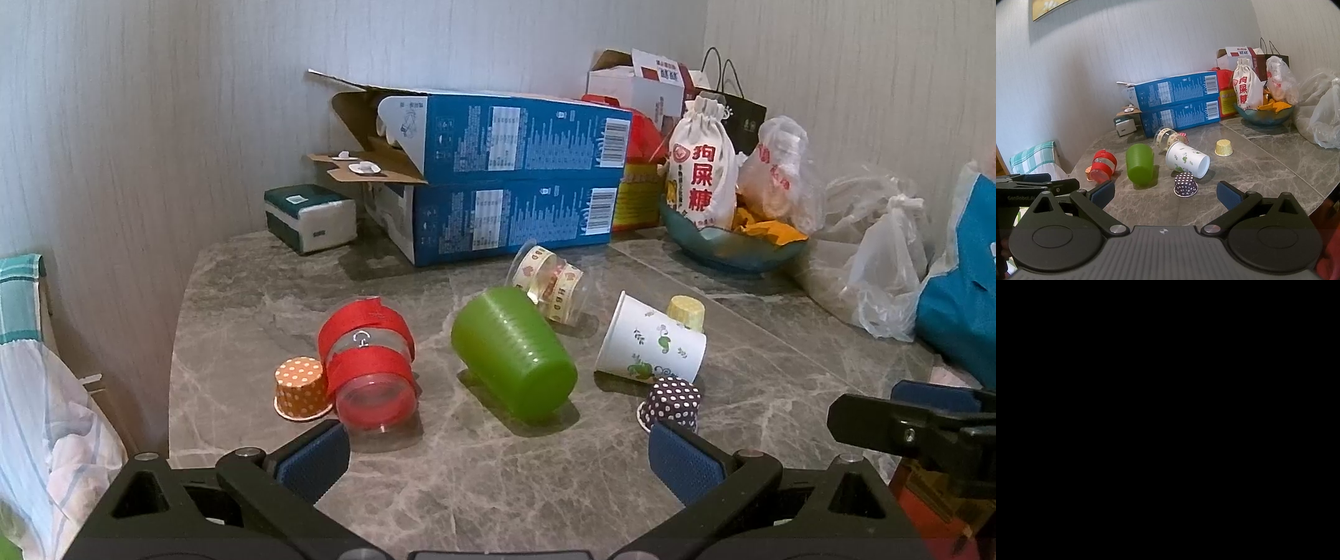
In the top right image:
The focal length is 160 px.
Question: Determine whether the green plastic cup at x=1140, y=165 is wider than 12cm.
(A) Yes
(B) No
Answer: B

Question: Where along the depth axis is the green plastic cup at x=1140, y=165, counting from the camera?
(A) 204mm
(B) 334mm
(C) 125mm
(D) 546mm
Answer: B

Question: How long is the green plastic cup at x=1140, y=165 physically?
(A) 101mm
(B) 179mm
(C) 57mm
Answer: A

